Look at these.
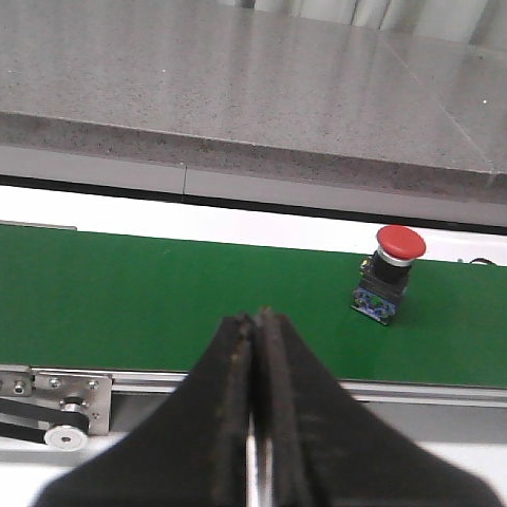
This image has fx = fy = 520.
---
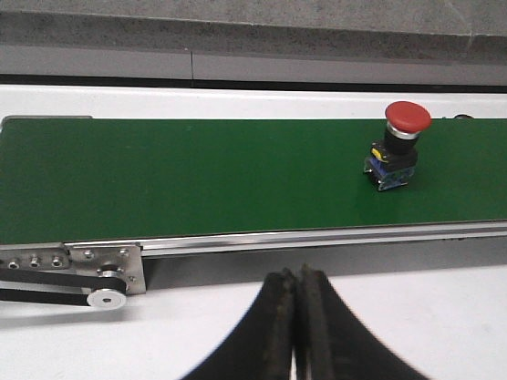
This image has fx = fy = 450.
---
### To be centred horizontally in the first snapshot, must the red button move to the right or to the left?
left

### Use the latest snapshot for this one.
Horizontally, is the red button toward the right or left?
right

